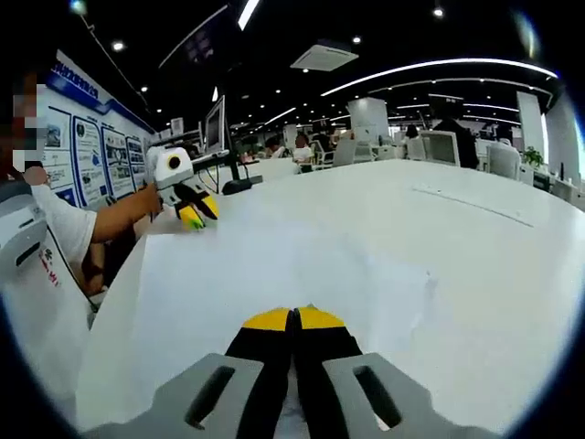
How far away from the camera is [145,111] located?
3.122 metres

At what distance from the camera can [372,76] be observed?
3.242 metres

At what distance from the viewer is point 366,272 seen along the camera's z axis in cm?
15.0

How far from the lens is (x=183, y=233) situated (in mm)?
310

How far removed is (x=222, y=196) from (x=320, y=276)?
0.503 meters

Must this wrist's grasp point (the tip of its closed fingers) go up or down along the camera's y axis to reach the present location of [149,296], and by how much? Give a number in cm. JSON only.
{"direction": "down", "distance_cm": 2.2}

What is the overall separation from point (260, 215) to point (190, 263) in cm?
15.9

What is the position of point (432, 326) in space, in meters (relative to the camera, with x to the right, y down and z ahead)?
(0.087, 0.066, 0.083)

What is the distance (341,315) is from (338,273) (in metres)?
0.047

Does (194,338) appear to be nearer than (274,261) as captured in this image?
Yes

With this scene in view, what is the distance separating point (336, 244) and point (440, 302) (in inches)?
4.86

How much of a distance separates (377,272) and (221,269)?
0.151m

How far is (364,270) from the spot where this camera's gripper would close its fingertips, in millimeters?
58

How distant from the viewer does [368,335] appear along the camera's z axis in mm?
94

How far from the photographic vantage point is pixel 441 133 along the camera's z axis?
122.3 cm

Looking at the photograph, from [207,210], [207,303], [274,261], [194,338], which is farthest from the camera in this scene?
[207,210]

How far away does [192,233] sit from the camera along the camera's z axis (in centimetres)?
30.2

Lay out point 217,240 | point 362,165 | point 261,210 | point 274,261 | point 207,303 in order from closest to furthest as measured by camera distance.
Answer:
point 207,303 → point 274,261 → point 217,240 → point 261,210 → point 362,165

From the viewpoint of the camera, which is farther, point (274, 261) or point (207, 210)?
point (207, 210)

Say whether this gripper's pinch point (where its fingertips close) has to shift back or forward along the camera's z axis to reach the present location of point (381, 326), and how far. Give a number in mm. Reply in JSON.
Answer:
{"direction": "back", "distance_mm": 31}

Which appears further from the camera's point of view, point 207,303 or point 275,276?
point 275,276

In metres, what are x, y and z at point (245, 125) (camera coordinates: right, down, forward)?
(-1.440, -2.913, 5.171)

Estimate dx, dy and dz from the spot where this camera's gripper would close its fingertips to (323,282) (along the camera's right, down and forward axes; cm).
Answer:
(1.3, -0.7, 2.2)

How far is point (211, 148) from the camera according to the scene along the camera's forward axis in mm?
832

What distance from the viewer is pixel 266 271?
176 millimetres

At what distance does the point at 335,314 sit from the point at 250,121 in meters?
6.157

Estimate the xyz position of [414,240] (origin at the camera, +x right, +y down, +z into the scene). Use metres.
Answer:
(0.132, 0.020, 0.178)
